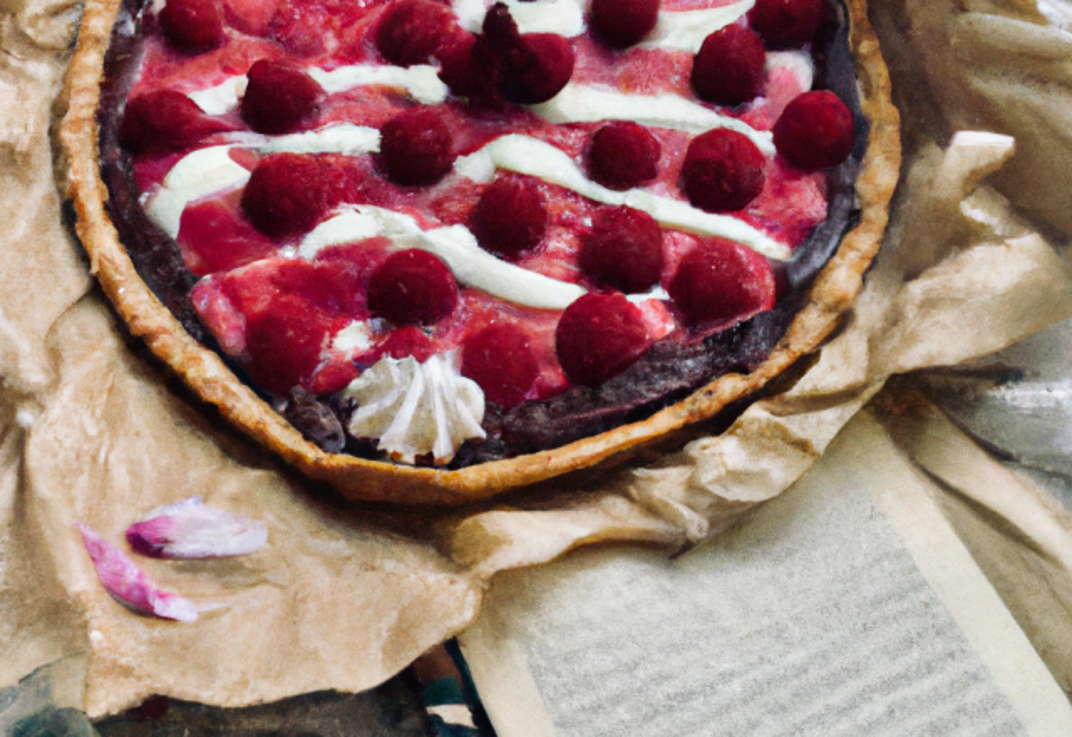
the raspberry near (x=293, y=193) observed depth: 34.2 centimetres
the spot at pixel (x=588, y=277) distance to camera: 34.9 centimetres
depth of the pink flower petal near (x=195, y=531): 32.8 centimetres
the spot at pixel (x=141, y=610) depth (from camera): 31.5 centimetres
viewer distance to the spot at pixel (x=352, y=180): 35.6 centimetres
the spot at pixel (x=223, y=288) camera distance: 34.4 centimetres
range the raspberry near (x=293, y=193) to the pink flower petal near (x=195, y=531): 8.2 centimetres
